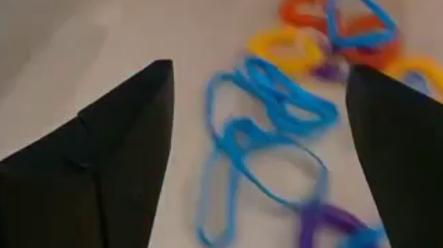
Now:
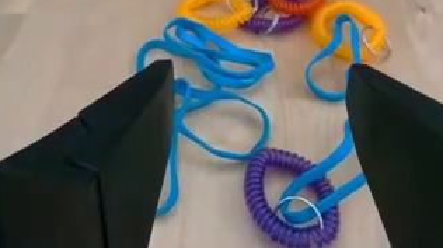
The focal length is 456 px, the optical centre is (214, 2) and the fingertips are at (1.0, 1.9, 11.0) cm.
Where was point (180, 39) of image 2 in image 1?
[250, 77]
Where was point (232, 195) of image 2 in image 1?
[284, 243]
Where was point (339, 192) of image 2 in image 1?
out of view
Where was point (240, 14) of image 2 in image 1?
[311, 59]
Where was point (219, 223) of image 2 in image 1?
out of view
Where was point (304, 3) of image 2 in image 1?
[377, 55]
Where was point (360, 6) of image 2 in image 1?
[435, 65]
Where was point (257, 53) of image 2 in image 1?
[322, 101]
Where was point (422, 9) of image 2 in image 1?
out of view
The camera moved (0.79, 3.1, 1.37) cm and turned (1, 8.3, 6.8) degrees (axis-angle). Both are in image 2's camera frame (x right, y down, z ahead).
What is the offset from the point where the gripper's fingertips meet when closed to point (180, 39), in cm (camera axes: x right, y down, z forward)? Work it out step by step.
In image 1: (250, 77)
Lens distortion: small
Without the rotation = (250, 77) rotated by (-1, -8.3, -6.8) degrees = (193, 84)
Shift in y = 84 - 39 = 45 px
Pixels from centre = 84 - 2 = 82 px
Depth = (focal length * move down - pixels from centre * move ahead) / shift = (456 * 3.1 - 82 * 1.37) / 45 = (1413.6 - 112.34) / 45 = 1301.26 / 45 = 28.9 cm
Right of the camera = (x - centre x) * depth / focal length = (180 - 214) * 28.9 / 456 = -2.2 cm
Down from the camera = (y - centre y) * depth / focal length = (39 - 2) * 28.9 / 456 = 2.3 cm
From the fingertips = (right, down, depth) - fingertips = (-2.2, 2.3, 28.9) - (1.0, 1.9, 11.0) = (-3.2, 0.4, 17.9) cm
Is that point where the fingertips would close? no
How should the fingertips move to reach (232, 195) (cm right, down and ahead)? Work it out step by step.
In image 1: (284, 243)
Lens distortion: small
Without the rotation = (284, 243) rotated by (-1, -8.3, -6.8) degrees = (246, 243)
Shift in y = 243 - 195 = 48 px
Pixels from centre = 243 - 2 = 241 px
Depth = (focal length * move down - pixels from centre * move ahead) / shift = (456 * 3.1 - 241 * 1.37) / 48 = (1413.6 - 330.17) / 48 = 1083.43 / 48 = 22.6 cm
Right of the camera = (x - centre x) * depth / focal length = (232 - 214) * 22.6 / 456 = 0.9 cm
Down from the camera = (y - centre y) * depth / focal length = (195 - 2) * 22.6 / 456 = 9.6 cm
From the fingertips = (right, down, depth) - fingertips = (0.9, 9.6, 22.6) - (1.0, 1.9, 11.0) = (-0.1, 7.7, 11.6) cm
Is that point where the fingertips would close? no
